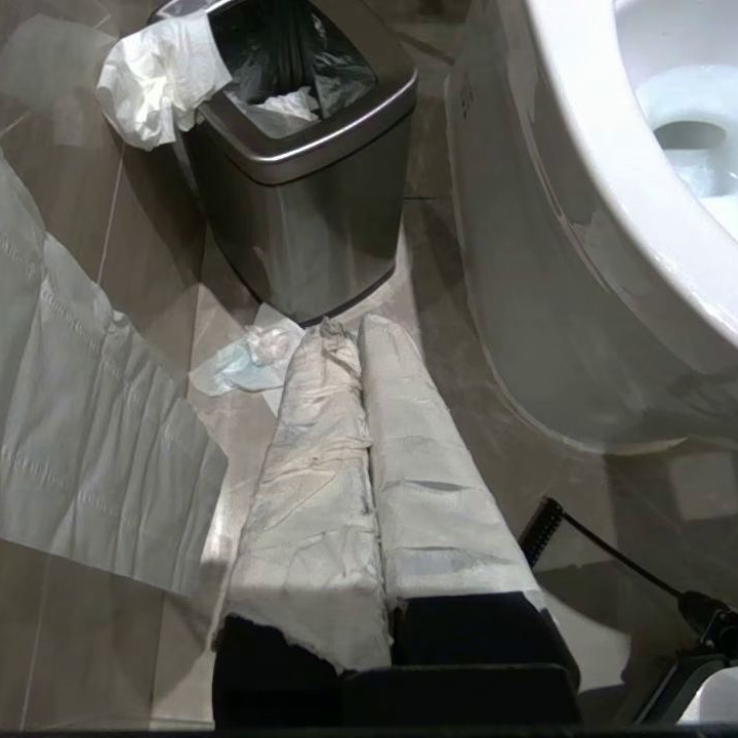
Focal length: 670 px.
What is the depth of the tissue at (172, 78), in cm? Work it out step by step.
True size ≈ 10.8 cm
Edge pixels: (102, 108), (221, 58)
Apparent size = √((221 − 102)² + (108 − 58)²) = 129 px
Depth = focal length × true size ÷ apparent size = 670 × 10.8 ÷ 129 = 56.1 cm
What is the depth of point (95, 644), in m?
0.518
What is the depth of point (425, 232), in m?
0.849
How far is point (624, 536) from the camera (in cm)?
68.4
